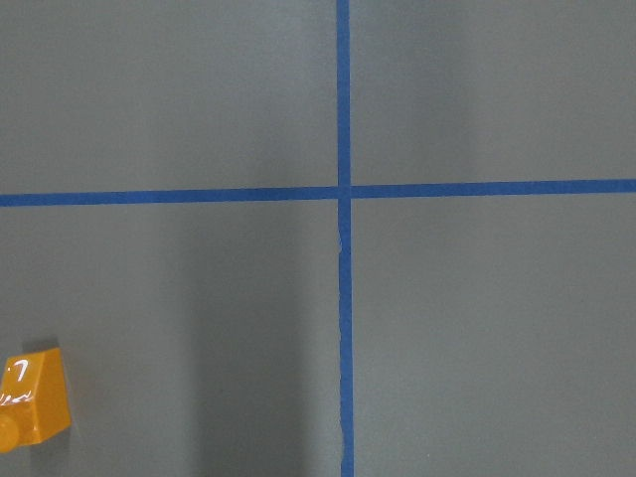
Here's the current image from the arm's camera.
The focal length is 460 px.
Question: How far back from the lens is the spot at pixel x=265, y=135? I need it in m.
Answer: That's 0.361 m.

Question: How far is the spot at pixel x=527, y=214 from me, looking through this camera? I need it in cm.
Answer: Looks like 34.6 cm.

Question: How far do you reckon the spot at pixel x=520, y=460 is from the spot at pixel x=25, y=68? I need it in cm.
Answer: approx 49.9 cm

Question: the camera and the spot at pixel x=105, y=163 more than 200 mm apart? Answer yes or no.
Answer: yes

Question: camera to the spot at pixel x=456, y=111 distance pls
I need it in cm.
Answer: 35.1 cm from the camera.

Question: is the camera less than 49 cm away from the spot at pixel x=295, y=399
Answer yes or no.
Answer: yes

